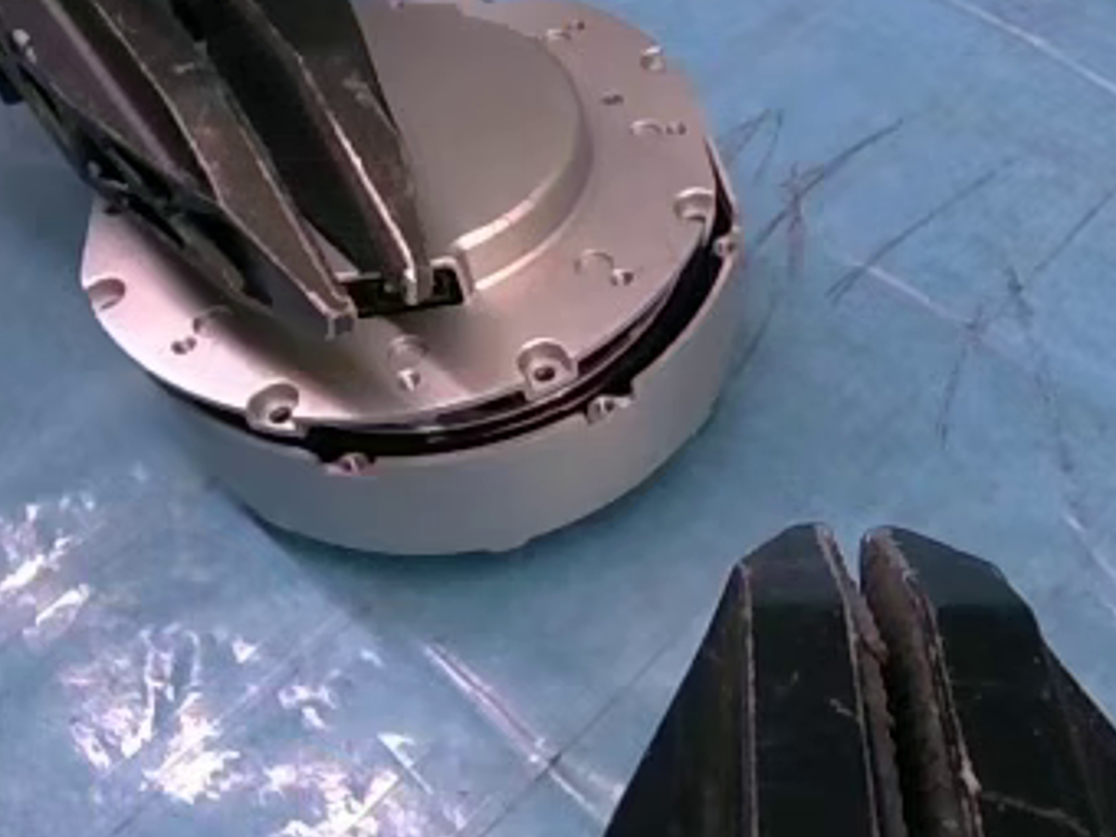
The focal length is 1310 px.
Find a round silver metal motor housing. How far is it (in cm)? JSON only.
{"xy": [467, 425], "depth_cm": 17.6}
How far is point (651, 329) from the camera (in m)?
0.19
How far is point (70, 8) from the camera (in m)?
0.16
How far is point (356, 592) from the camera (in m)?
0.20
